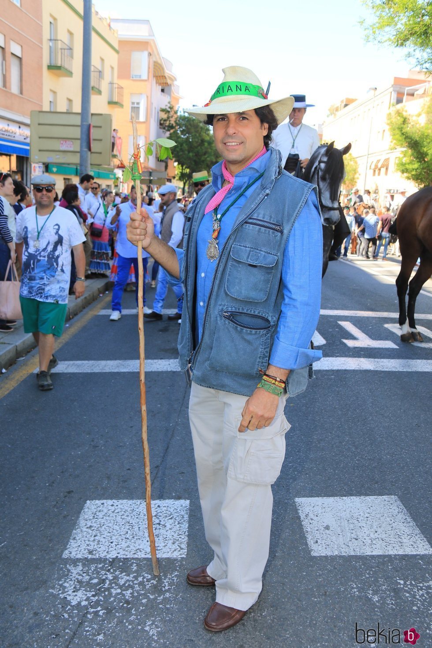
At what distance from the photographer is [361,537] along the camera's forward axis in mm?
3133

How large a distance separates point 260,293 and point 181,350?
58 centimetres

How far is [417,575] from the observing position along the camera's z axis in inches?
111

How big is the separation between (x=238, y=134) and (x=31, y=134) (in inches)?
517

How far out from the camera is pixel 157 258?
2.75 metres

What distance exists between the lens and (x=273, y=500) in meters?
3.54

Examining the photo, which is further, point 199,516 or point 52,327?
point 52,327

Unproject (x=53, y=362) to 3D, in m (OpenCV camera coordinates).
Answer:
(-1.70, 0.40, 6.23)

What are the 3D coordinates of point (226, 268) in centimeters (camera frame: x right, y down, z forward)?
(4, -22, 232)

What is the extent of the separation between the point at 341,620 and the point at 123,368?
4.13 m

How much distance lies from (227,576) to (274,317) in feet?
3.57

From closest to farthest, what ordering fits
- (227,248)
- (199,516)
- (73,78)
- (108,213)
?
(227,248)
(199,516)
(108,213)
(73,78)

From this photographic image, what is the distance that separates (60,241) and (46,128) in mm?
9940

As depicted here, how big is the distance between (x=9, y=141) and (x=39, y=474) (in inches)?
739

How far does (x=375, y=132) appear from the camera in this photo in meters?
63.5

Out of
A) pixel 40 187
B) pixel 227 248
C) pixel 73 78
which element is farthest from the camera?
pixel 73 78

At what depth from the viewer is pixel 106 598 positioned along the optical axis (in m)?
2.64

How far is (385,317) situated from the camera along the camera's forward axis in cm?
911

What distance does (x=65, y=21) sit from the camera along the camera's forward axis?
84.7ft

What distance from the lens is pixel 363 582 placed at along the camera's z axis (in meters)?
2.76

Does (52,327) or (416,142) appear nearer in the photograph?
(52,327)

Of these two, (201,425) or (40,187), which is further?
(40,187)

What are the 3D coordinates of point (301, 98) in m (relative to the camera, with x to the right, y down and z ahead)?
(0.93, -2.45, 6.50)
